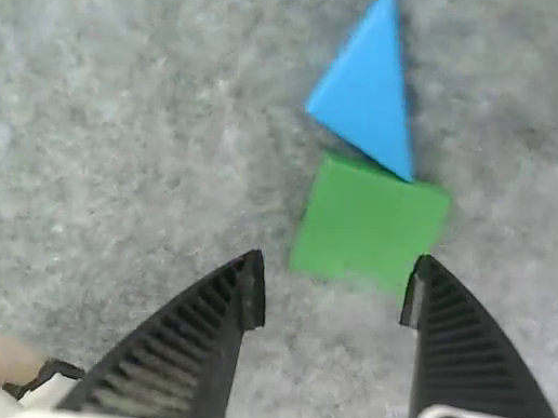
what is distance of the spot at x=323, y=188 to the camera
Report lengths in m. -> 0.132
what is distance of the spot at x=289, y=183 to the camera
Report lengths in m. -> 0.140
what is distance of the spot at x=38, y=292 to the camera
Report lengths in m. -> 0.156
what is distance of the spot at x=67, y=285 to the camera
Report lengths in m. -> 0.155
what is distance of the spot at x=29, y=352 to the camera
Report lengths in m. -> 0.167
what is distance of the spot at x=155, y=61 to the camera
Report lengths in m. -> 0.125
